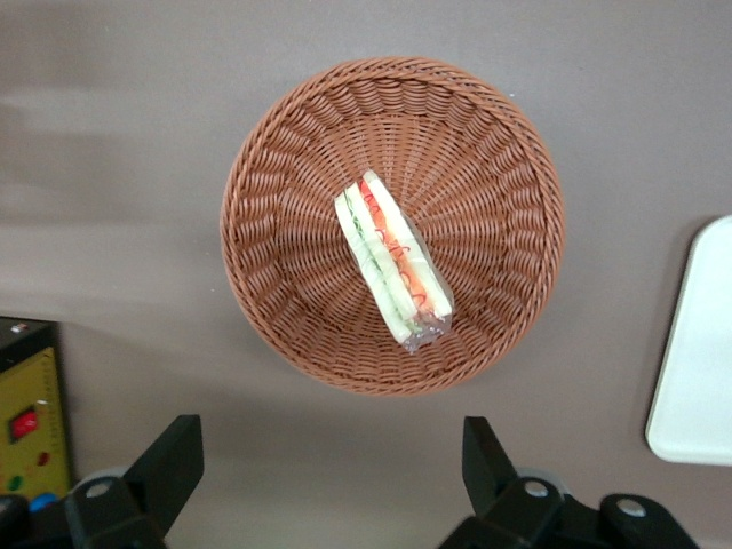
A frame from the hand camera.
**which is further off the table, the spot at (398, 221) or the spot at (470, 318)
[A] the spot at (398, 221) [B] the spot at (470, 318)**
[A] the spot at (398, 221)

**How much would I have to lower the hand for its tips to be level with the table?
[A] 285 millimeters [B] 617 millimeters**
[A] 285 millimeters

